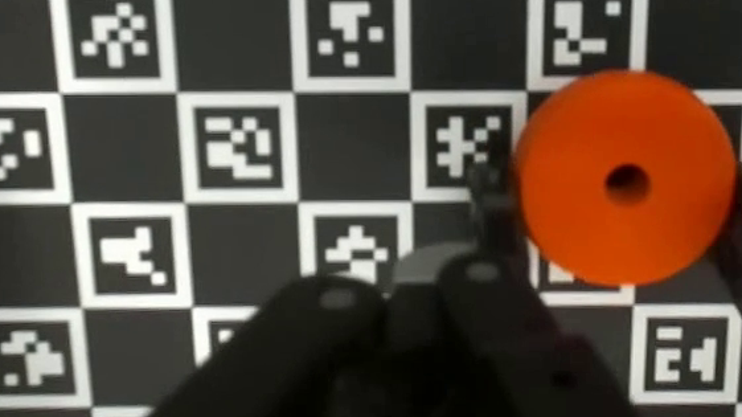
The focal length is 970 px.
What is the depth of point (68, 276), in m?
0.172
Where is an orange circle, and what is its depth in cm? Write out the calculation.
Position in the image: (623, 151)
Edge pixels: (515, 178), (736, 178)
Span in the image = 736 - 515 = 221 px
Real span ≈ 3.6 cm
Distance = focal length × real span / span in the image = 970 × 3.6 / 221 = 15.8 cm
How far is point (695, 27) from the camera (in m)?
0.162
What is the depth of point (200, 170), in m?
0.168
